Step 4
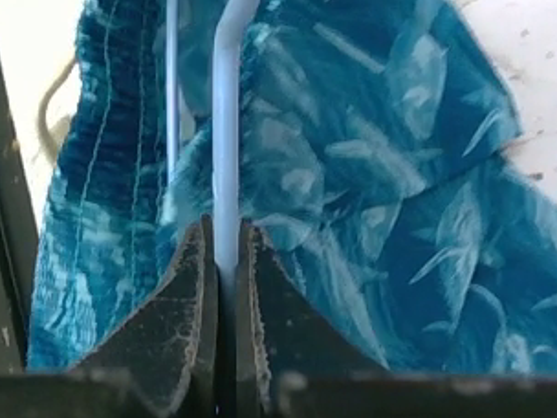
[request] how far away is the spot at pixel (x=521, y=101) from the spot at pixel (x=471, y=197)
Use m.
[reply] Around 0.090 metres
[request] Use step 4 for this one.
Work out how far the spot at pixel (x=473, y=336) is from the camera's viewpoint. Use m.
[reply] Around 0.444 metres
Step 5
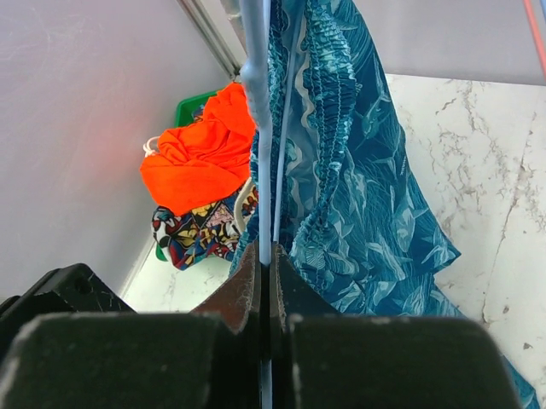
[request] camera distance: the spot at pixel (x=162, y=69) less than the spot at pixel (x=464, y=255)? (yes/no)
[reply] No
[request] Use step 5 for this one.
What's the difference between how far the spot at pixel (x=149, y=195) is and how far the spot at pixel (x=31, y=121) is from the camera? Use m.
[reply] Around 0.239 metres
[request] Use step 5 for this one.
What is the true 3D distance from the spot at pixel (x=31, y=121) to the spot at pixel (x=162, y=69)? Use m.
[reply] Around 0.278 metres
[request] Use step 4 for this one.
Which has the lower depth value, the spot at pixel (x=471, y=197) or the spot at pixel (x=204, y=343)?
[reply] The spot at pixel (x=204, y=343)
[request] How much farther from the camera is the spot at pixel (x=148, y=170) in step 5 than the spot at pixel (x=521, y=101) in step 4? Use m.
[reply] 0.134 metres
